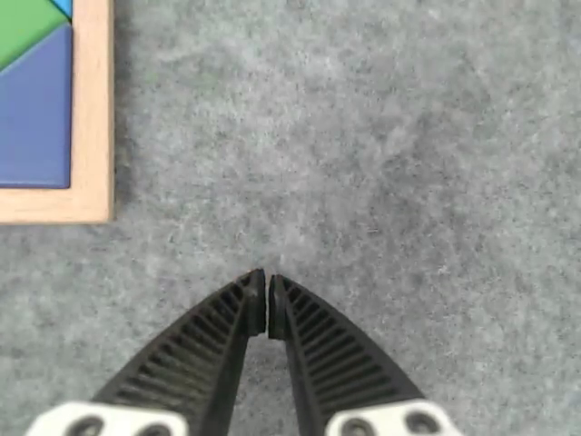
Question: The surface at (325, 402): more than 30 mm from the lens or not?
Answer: yes

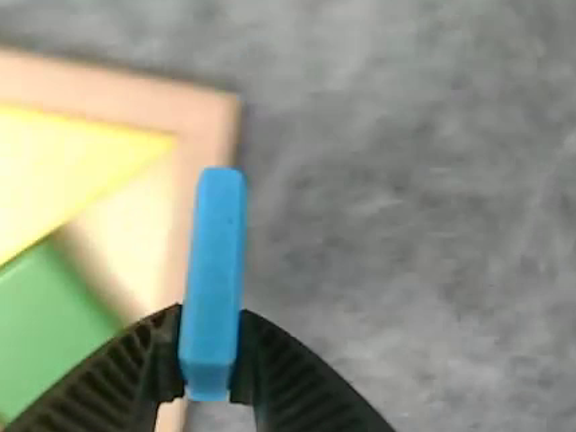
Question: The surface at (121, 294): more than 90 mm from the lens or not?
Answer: yes

